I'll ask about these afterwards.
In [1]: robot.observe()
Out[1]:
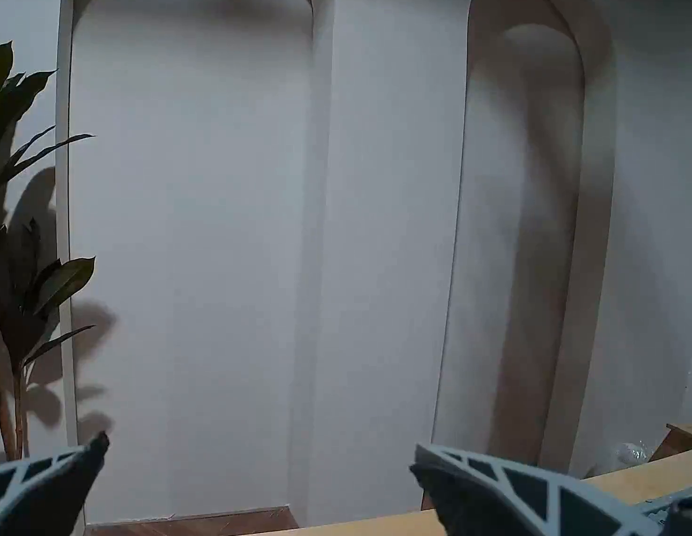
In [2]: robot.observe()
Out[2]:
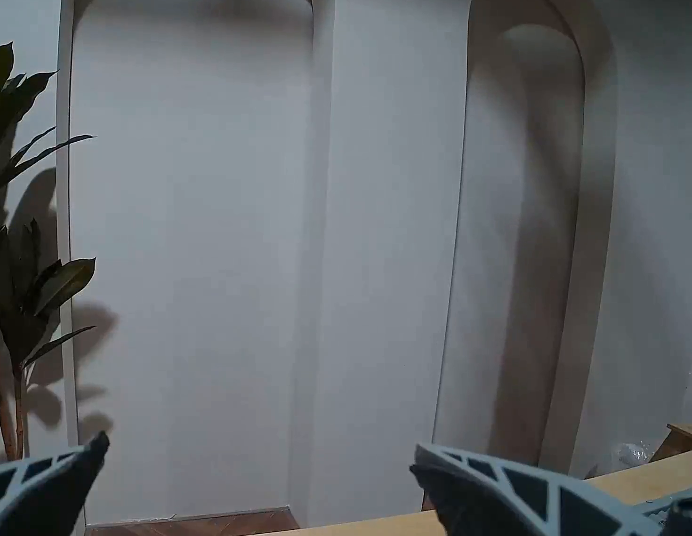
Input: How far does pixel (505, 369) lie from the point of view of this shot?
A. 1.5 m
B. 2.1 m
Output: B
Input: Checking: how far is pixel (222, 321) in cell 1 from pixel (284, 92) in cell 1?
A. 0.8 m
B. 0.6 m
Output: A
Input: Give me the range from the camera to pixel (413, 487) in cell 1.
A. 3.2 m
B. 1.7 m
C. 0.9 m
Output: B
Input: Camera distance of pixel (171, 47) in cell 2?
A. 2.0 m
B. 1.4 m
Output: B
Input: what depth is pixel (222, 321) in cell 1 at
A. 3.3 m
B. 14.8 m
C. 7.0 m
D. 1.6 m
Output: D
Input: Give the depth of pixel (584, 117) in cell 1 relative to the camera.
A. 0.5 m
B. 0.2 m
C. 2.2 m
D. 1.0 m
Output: C
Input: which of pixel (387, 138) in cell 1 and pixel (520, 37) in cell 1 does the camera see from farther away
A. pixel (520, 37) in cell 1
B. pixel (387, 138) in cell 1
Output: A
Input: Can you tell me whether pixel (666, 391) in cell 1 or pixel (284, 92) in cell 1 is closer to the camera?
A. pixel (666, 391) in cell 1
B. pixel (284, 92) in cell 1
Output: B
